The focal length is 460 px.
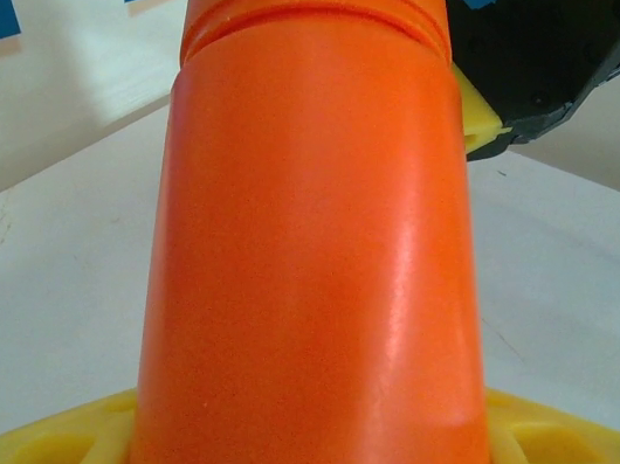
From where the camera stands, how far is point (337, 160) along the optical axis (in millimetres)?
62

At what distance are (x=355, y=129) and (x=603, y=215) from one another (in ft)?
1.863

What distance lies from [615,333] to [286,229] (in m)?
0.446

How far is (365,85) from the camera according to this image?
6.5cm

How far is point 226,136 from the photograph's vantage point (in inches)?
2.55

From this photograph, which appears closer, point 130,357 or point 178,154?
point 178,154

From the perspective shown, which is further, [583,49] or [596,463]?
[583,49]

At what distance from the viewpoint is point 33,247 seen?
1.293 feet

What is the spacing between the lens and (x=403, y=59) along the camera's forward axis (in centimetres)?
6.8

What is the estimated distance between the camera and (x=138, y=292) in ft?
1.224

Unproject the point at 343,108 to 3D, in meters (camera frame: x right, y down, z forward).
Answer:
(0.005, -0.017, 0.063)

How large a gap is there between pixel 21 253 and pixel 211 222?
40.2cm

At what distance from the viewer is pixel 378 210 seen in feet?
0.201

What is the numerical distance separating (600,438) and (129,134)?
55.1 cm

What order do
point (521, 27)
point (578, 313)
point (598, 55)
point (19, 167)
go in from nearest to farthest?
1. point (598, 55)
2. point (521, 27)
3. point (578, 313)
4. point (19, 167)

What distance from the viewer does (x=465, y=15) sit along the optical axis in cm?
15.1

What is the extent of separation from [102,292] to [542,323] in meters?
0.373

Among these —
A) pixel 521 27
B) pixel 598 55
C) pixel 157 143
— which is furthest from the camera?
pixel 157 143

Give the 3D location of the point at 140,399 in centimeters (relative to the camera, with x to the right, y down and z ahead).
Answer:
(-2.4, 2.4, 6.4)

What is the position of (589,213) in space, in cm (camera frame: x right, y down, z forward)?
(31.7, -2.1, 52.9)

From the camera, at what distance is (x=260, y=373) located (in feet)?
0.181
